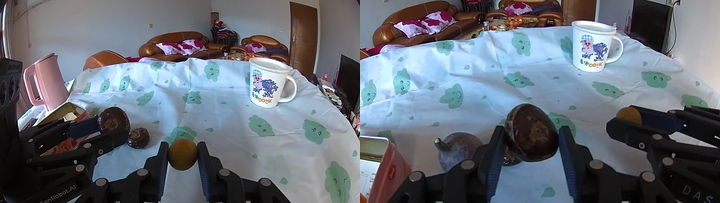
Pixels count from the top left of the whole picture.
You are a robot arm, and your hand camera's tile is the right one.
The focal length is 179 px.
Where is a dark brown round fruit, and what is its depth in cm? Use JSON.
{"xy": [533, 133], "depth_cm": 11.1}
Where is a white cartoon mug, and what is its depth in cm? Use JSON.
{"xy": [591, 54], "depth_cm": 35.0}
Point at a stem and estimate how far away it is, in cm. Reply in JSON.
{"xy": [441, 144], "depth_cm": 13.1}
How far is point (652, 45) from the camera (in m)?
1.37
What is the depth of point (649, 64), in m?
0.33
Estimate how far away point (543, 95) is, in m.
0.29
